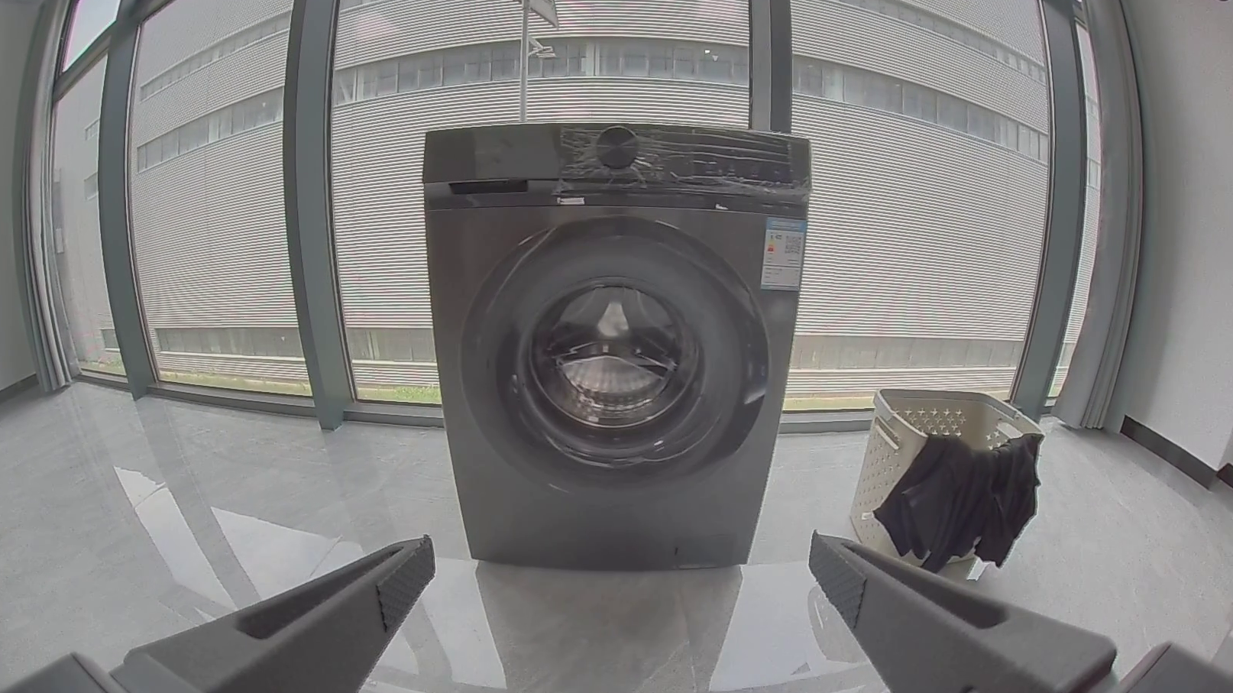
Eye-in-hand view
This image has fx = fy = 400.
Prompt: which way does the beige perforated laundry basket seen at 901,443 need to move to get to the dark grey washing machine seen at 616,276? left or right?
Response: left

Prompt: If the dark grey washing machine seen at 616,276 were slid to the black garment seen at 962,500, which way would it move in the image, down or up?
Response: down

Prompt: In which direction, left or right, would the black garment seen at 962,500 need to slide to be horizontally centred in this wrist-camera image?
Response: left

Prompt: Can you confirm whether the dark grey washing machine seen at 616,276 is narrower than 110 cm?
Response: Yes.

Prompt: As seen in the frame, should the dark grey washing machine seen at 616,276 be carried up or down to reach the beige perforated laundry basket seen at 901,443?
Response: down

